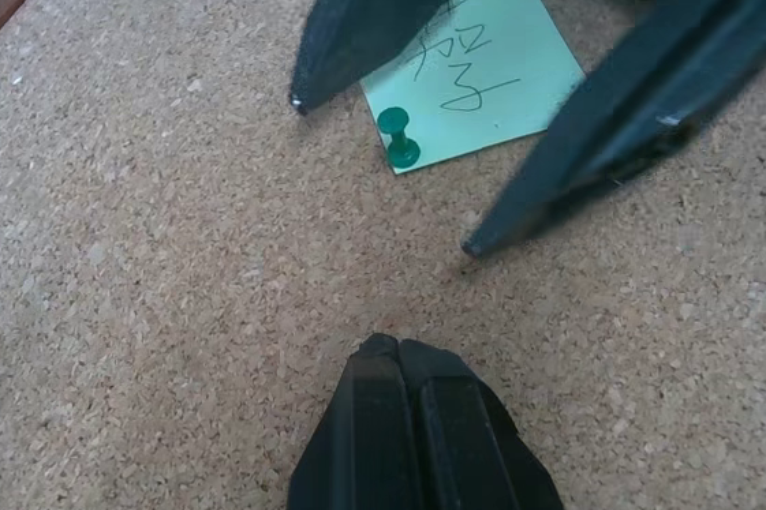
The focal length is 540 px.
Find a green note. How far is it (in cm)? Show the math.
Location: (482, 79)
Edge pixels: (372, 109), (559, 34)
Size in pixels = sqrt((559 - 372)**2 + (109 - 34)**2) = 201 px
Physical size ~ 5.1 cm
Distance from the camera = focal length * physical size / size in pixels = 540 * 5.1 / 201 = 13.7 cm
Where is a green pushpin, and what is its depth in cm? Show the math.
Location: (403, 153)
Edge pixels: (389, 108), (408, 167)
Size in pixels = sqrt((408 - 389)**2 + (167 - 108)**2) = 62 px
Physical size ~ 1.4 cm
Distance from the camera = focal length * physical size / size in pixels = 540 * 1.4 / 62 = 12.2 cm
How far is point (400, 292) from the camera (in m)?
0.111
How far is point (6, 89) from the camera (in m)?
0.157
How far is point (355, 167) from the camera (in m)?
0.126
